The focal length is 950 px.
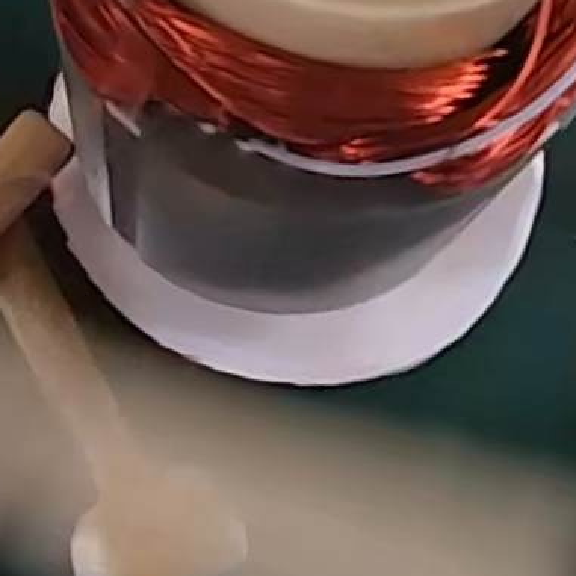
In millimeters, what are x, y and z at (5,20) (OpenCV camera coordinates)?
(-160, -152, 520)

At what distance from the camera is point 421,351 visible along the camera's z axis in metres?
0.376

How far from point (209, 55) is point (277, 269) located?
10.1cm

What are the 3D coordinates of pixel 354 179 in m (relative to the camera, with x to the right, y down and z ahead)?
(0.017, -0.028, 0.250)

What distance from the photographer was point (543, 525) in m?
0.168

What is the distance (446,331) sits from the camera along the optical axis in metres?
0.377

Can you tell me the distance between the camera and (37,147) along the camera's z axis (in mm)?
350

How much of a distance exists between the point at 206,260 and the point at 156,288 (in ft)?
0.169

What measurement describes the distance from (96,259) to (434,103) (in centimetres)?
18.1

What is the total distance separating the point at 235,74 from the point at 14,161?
0.473 ft

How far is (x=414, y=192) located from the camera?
9.90 inches

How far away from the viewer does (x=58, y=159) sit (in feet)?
1.157

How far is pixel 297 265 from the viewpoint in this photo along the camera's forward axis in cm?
31.2

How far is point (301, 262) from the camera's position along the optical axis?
0.310m

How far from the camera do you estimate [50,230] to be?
14.23 inches

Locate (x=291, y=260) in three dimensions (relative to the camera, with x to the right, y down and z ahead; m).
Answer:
(0.000, -0.009, 0.310)
